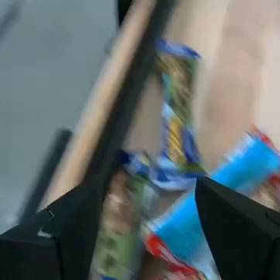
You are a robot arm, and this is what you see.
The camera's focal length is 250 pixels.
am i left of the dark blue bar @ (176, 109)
Yes
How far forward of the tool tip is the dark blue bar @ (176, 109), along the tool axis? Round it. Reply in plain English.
9 centimetres in the pointing direction.
